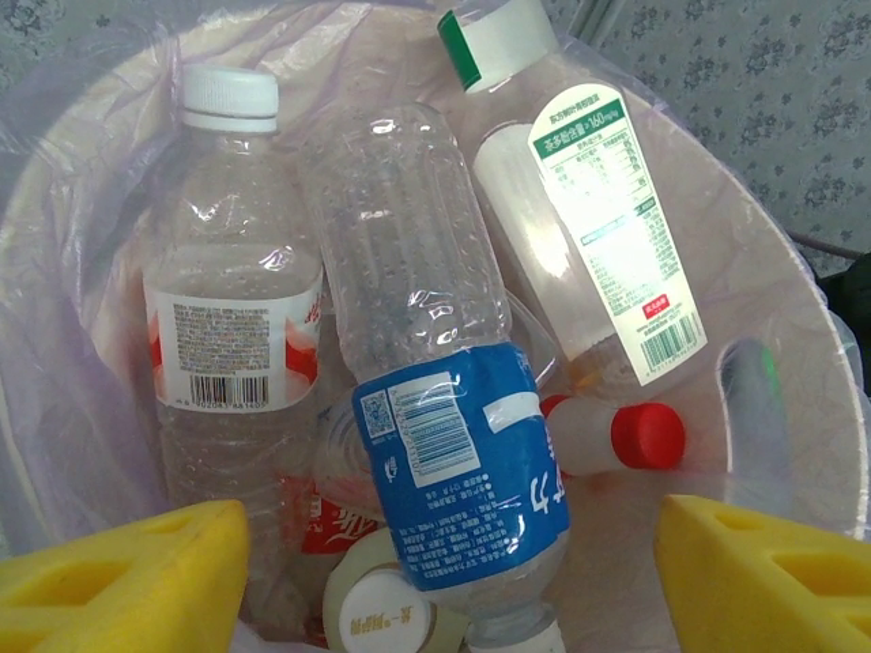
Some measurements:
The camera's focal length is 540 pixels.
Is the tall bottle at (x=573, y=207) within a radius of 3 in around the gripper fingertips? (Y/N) N.
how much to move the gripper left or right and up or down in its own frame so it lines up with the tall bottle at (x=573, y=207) Right: 1.8 in, then up: 1.0 in.
